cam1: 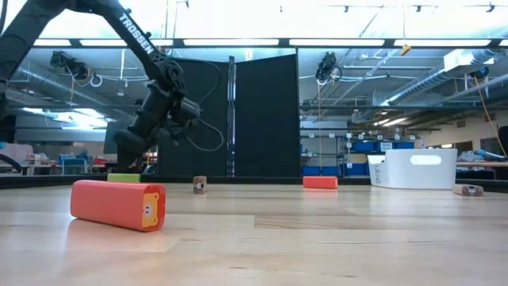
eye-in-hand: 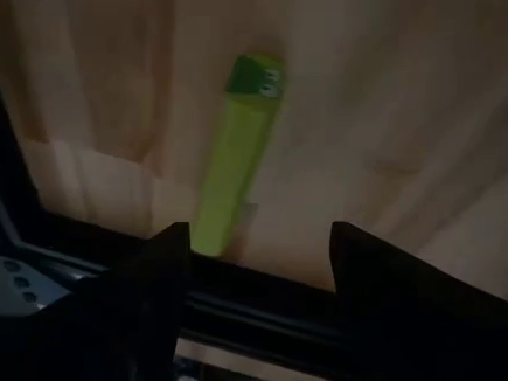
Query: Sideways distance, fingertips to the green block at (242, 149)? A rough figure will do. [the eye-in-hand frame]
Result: left 8 millimetres
